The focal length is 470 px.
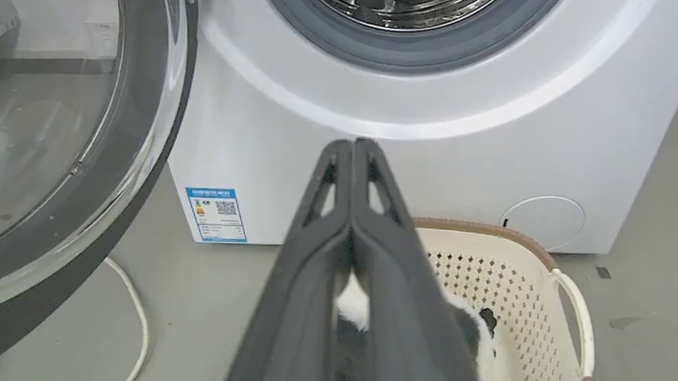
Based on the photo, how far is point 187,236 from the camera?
78.6cm

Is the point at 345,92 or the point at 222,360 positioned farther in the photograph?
the point at 222,360

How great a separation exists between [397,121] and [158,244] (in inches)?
17.66

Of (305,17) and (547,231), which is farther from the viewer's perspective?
(547,231)

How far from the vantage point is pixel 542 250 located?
20.75 inches

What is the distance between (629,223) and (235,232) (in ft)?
2.06

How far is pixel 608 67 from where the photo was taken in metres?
0.47

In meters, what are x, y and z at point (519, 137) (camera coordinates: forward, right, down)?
(0.542, 0.213, -0.061)

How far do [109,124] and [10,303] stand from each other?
5.82 inches

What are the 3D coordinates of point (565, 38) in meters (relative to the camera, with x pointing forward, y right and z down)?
(0.470, 0.241, -0.160)

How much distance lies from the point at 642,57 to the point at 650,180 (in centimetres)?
45.8

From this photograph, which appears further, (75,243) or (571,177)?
(571,177)

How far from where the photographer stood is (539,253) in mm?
528

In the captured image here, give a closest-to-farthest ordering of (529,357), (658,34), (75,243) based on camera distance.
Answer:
1. (75,243)
2. (658,34)
3. (529,357)

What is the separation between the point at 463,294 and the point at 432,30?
0.33 m

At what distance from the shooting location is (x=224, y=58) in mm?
509

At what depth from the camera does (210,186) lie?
64.6 cm

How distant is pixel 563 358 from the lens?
0.47 meters

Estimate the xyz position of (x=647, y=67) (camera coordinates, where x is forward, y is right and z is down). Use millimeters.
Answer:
(462, 326, -128)

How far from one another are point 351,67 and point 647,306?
1.739 ft

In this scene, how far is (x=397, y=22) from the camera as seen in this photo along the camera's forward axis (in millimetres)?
495

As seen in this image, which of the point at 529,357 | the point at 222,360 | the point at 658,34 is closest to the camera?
the point at 658,34

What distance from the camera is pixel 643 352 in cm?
60.4
